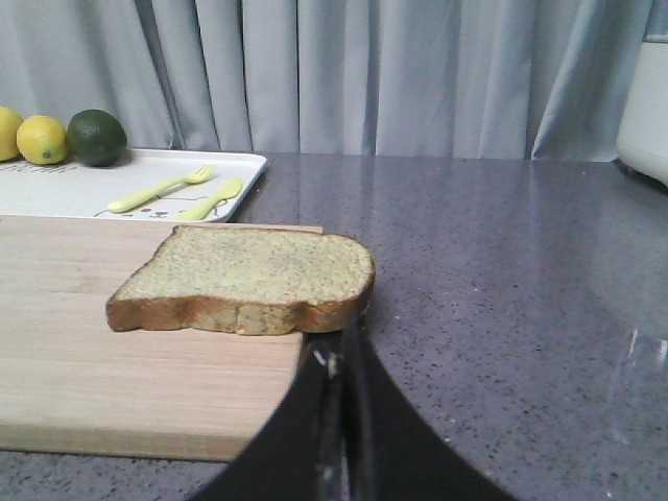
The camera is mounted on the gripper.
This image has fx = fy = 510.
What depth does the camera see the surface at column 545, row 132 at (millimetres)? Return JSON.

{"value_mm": 730}

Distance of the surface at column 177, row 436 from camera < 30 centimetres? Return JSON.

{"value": true}

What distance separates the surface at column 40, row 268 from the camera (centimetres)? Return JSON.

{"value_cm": 35}

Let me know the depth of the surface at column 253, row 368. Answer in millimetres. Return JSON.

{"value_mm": 250}

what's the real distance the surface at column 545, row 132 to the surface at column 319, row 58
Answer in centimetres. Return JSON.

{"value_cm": 33}

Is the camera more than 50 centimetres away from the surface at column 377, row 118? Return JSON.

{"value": true}

